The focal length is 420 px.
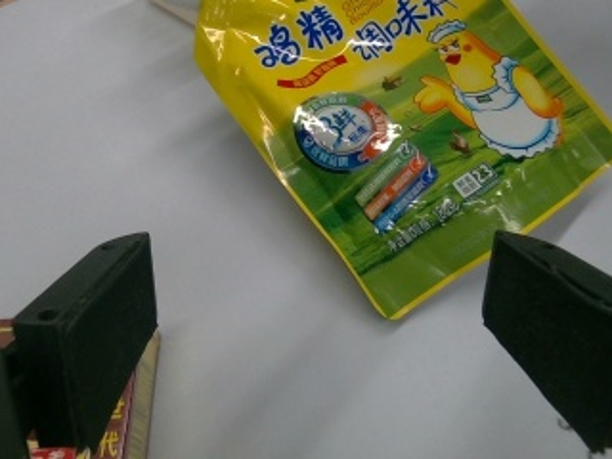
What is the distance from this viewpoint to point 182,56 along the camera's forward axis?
0.293 meters

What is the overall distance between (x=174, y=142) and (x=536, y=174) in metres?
0.186

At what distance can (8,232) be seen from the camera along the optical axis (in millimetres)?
200

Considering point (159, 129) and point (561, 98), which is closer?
point (561, 98)

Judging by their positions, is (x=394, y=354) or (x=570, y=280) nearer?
(x=570, y=280)

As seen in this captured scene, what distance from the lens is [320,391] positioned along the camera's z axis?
160mm

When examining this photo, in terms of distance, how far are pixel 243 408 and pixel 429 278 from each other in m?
0.089

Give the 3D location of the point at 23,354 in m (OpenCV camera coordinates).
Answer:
(-0.043, 0.019, 0.060)

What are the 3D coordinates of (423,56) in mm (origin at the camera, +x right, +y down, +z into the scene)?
(55, -81, 198)

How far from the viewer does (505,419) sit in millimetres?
157

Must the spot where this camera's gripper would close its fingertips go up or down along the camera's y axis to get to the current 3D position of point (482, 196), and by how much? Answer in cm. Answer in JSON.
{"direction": "up", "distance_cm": 2.1}

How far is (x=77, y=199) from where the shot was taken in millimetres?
213

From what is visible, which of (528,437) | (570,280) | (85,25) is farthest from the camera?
(85,25)

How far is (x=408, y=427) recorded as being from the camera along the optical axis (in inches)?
6.07

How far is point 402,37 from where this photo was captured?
0.662 feet

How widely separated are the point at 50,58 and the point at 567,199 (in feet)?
1.103

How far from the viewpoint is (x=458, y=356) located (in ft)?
0.559

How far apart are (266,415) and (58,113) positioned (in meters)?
0.228

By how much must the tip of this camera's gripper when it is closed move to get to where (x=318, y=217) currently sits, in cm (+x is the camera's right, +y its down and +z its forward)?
(0.4, -1.3, 6.5)

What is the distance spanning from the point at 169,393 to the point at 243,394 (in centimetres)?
2.9

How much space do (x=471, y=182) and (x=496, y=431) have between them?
0.095 meters

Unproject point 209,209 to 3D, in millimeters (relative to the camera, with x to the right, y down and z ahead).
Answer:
(-50, -10, 211)

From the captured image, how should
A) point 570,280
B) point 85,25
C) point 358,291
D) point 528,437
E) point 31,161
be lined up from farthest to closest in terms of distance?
point 85,25 > point 31,161 > point 358,291 > point 528,437 > point 570,280

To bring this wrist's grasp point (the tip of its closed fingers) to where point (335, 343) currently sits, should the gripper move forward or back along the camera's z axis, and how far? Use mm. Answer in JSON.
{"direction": "forward", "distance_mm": 58}

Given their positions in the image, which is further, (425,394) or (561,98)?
(561,98)

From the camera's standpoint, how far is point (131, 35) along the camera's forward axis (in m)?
0.309

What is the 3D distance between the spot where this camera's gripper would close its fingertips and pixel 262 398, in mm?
74
